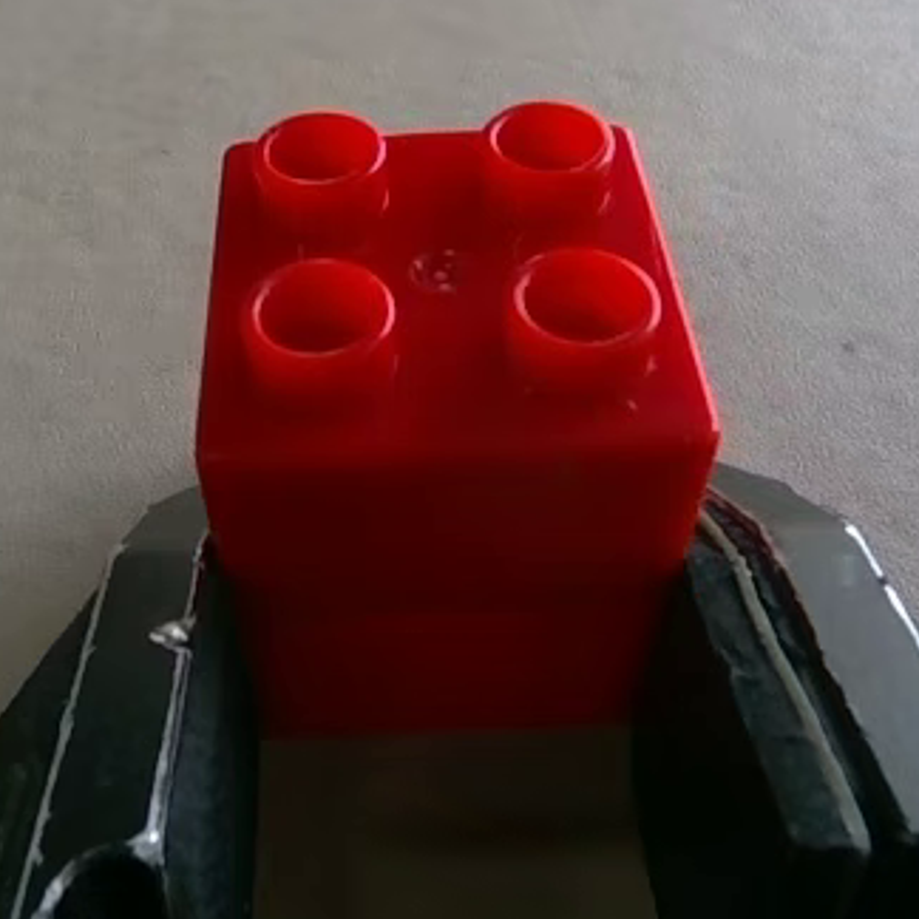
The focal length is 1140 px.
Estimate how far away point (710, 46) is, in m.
0.15
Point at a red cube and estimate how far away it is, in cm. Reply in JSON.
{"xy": [452, 409], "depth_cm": 6.8}
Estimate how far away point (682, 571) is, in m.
0.07
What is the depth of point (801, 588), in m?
0.07
